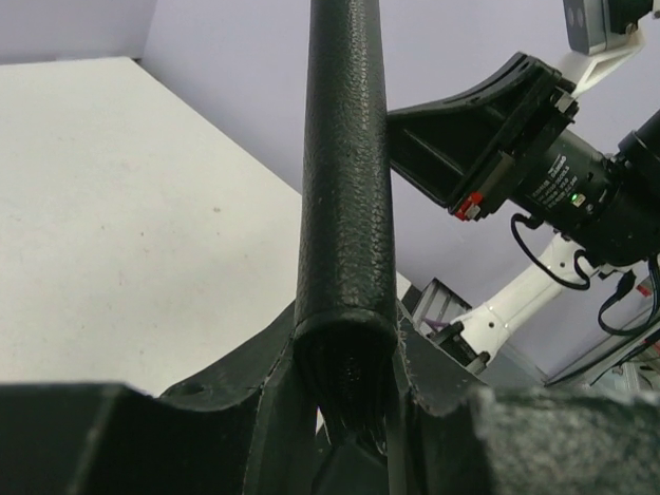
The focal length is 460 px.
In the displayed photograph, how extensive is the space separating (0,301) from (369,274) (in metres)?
0.516

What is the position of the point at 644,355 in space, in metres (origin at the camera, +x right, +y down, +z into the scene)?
(0.819, 0.281, 1.112)

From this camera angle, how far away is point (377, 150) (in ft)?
0.379

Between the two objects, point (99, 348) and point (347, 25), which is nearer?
point (347, 25)

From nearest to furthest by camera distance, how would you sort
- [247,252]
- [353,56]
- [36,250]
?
[353,56] → [36,250] → [247,252]

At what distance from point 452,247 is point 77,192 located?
595 millimetres

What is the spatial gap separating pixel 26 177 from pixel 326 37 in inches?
23.68

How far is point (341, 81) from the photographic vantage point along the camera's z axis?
0.126 metres

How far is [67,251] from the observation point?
55.7 cm

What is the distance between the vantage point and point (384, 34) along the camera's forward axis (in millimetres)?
730

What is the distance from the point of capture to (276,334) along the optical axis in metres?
0.105

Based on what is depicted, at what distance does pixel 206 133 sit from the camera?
86.1 centimetres

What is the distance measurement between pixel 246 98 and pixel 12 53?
362 millimetres

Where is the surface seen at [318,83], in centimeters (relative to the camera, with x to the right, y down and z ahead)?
(-0.3, -4.6, 12.9)

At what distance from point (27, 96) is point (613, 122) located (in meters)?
0.892

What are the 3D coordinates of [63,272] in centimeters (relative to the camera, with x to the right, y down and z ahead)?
(-29.7, 2.9, 53.6)

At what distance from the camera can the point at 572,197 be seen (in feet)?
0.886

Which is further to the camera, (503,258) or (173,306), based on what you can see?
(503,258)

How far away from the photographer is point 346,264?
0.096 metres

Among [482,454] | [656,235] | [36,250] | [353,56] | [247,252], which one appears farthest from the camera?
[247,252]

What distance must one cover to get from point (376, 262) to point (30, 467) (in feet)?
0.241

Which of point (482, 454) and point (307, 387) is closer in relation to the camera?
point (482, 454)

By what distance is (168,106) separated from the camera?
0.868m
